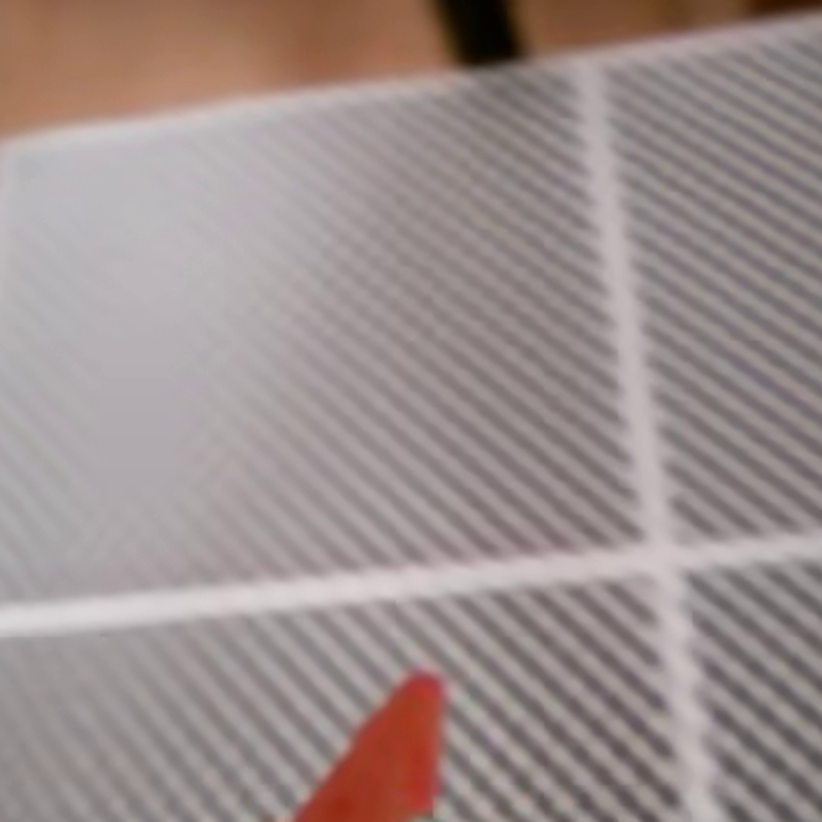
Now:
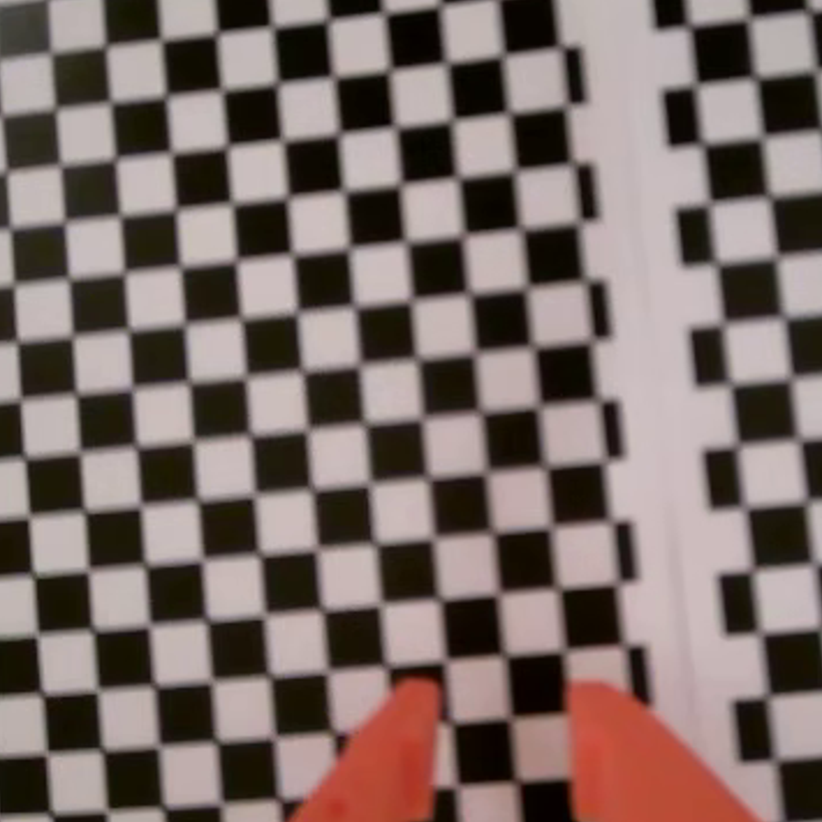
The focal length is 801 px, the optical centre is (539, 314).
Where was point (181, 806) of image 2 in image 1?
out of view
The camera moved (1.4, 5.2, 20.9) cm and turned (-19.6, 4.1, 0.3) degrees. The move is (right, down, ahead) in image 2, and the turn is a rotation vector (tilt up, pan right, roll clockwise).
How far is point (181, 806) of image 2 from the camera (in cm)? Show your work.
In image 1: out of view, so can't triangulate
Depth ≈ 8.9 cm
